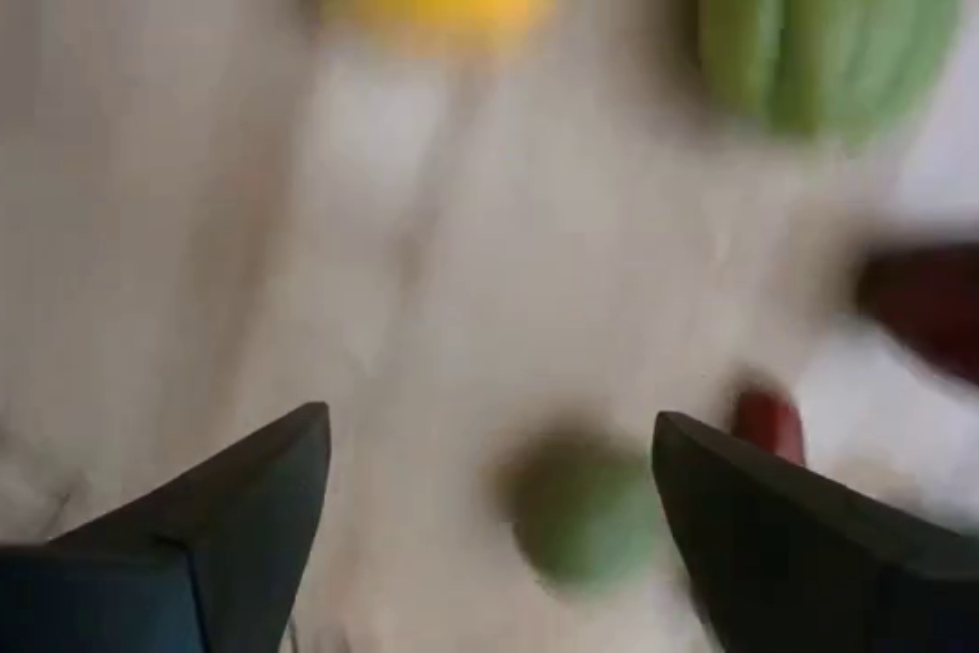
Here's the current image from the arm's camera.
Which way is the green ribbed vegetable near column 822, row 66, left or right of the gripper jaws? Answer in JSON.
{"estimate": "right"}
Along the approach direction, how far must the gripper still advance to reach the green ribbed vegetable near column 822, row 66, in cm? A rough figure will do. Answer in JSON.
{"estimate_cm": 8}
